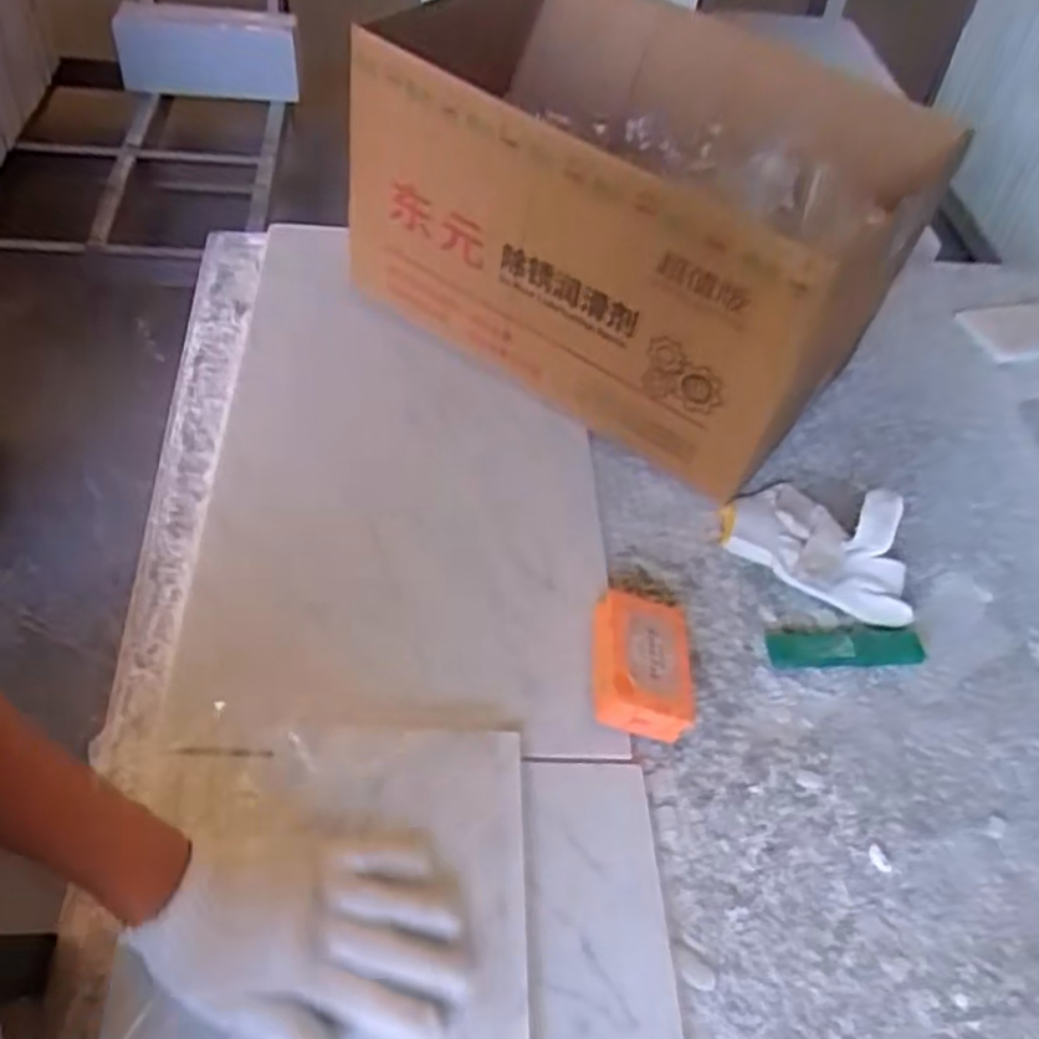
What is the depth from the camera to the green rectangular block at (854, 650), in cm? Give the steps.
Edges: (766, 648), (922, 645)
Actual size across the view ~ 11.7 cm
Size in pixels = sqrt((922 - 766)**2 + (648 - 645)**2) = 156 px
Focal length ~ 860 px
Distance = focal length * actual size / size in pixels = 860 * 11.7 / 156 = 64.5 cm
